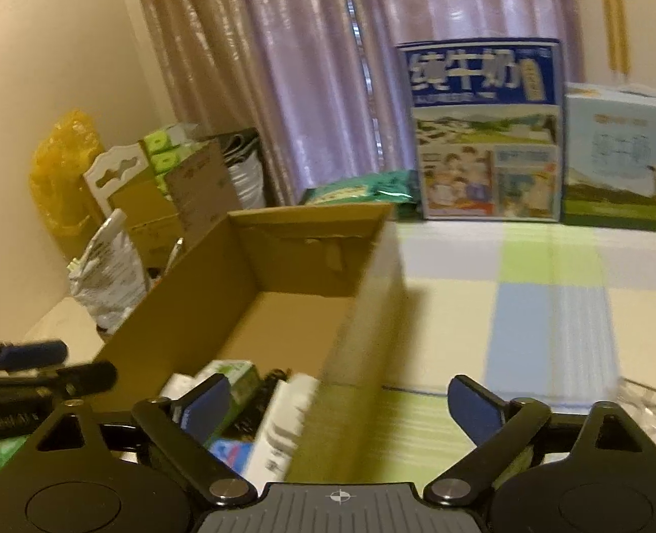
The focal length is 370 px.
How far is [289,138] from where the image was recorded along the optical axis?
64.27 inches

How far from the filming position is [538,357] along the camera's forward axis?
1.079 ft

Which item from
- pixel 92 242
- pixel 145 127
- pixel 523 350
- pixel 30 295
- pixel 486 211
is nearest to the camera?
pixel 523 350

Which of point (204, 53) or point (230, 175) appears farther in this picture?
point (204, 53)

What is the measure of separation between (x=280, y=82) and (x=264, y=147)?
31.0 centimetres

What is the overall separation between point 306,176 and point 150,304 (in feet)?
4.753

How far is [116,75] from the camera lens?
1592 mm

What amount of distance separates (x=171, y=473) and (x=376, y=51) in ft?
4.997

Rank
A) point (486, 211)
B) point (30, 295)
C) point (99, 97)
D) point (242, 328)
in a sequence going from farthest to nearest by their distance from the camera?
point (99, 97)
point (30, 295)
point (486, 211)
point (242, 328)

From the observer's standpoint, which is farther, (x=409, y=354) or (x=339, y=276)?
(x=339, y=276)

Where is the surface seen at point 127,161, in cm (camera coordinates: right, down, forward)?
(-83.7, -44.9, 139.1)

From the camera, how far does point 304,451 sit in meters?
0.186

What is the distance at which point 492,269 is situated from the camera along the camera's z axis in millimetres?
459

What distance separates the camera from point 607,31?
0.666 m

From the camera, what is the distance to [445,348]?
1.219ft

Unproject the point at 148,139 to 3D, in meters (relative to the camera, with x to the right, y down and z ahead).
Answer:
(-0.721, -0.519, 1.354)

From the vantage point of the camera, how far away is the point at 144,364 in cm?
31.9

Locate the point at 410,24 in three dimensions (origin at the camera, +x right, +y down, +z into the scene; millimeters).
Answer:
(306, -932, 1213)

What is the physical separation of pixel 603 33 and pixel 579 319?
1.004m

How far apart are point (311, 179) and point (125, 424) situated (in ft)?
5.565

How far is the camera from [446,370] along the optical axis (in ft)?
1.145

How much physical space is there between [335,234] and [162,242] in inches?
35.21

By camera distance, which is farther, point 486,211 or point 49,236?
point 49,236
